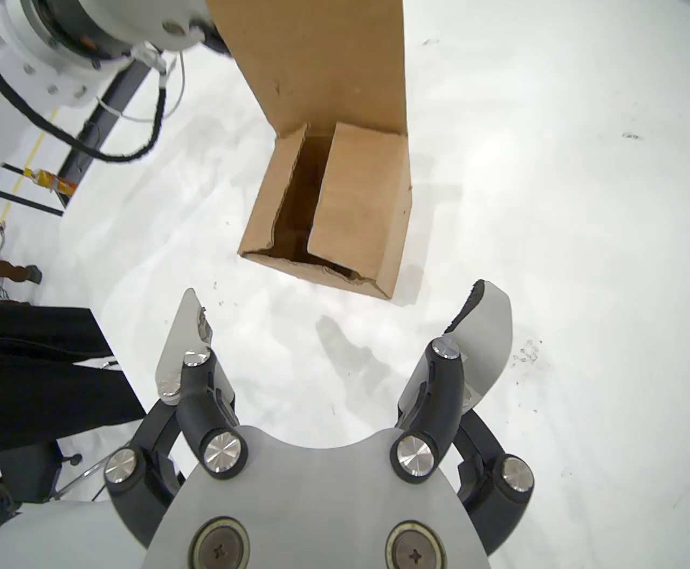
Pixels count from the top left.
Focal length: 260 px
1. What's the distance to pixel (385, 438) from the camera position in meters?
0.060 metres
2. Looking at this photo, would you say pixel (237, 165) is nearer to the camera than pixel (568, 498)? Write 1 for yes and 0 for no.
0
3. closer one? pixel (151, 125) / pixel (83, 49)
pixel (83, 49)
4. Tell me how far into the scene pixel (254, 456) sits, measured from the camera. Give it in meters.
0.058 metres
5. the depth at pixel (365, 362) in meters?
0.196 metres
